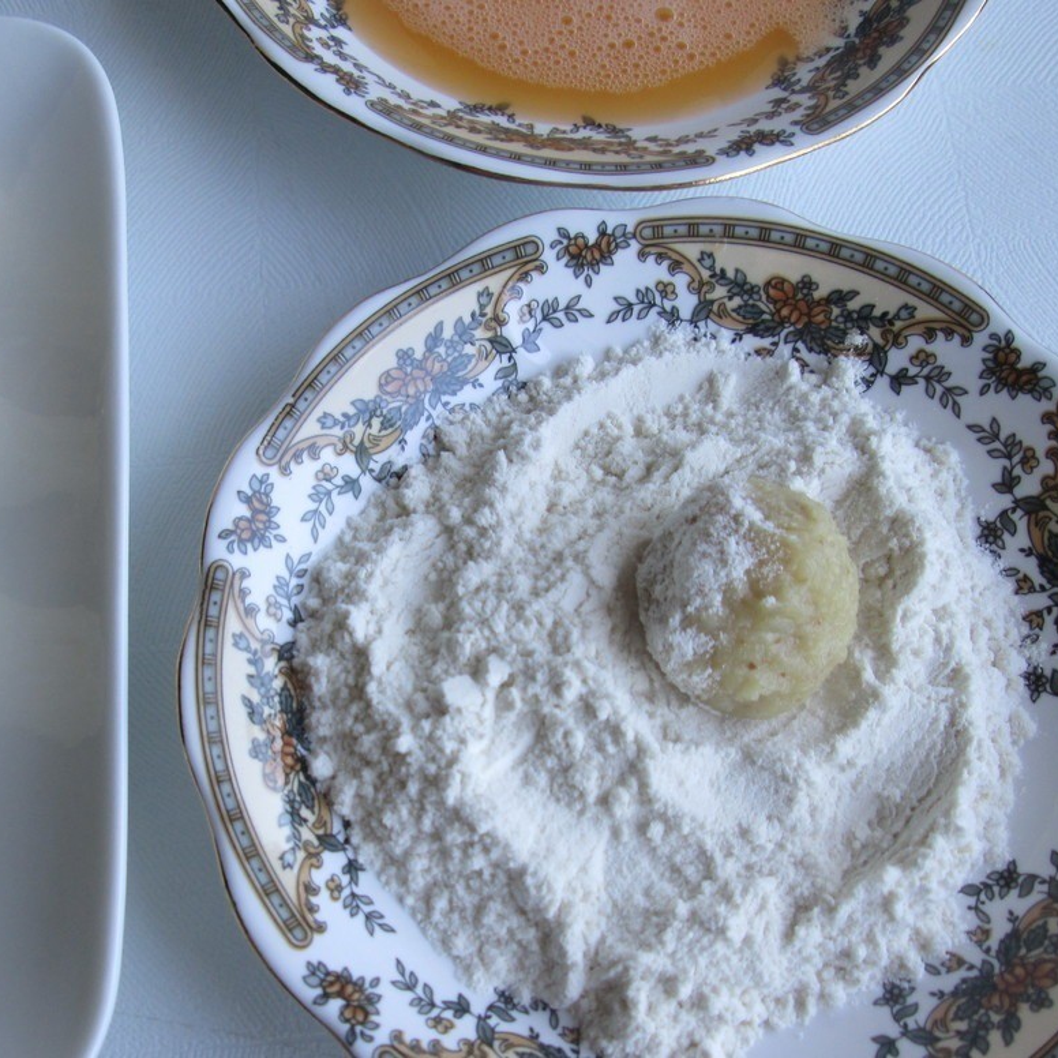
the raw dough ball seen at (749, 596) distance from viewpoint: 0.289 m
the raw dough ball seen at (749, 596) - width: 0.041 m
